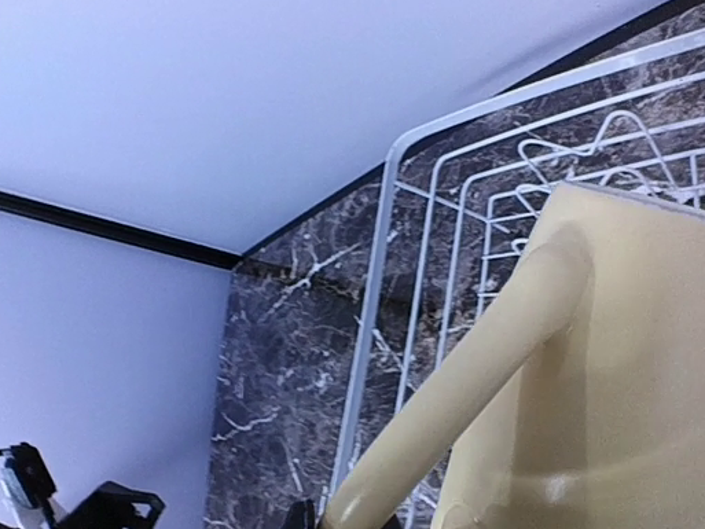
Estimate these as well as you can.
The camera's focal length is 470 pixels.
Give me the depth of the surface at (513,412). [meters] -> roughly 0.100 meters
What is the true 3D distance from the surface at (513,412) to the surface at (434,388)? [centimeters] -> roughly 3.5 centimeters
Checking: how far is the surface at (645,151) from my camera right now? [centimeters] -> roughly 28.0 centimeters
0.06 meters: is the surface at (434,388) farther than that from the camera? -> yes
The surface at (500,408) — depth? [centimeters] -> roughly 10.4 centimeters
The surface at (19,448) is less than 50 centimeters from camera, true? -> yes
